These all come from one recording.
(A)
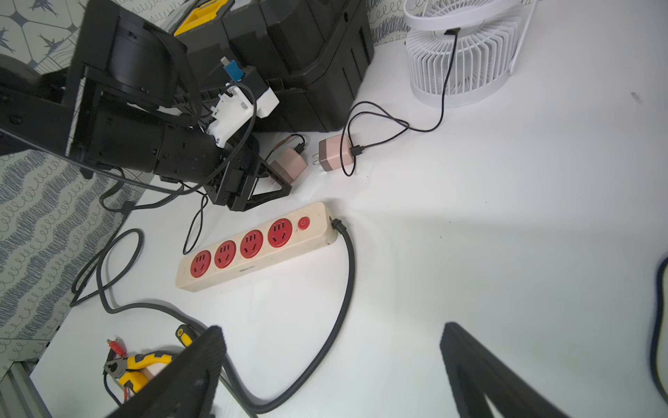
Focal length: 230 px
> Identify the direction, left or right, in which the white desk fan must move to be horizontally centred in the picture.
Left
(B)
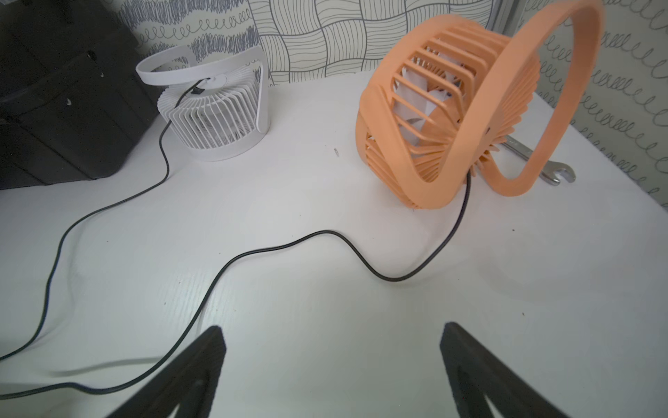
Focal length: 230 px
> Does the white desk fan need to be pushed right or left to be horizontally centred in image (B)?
Right
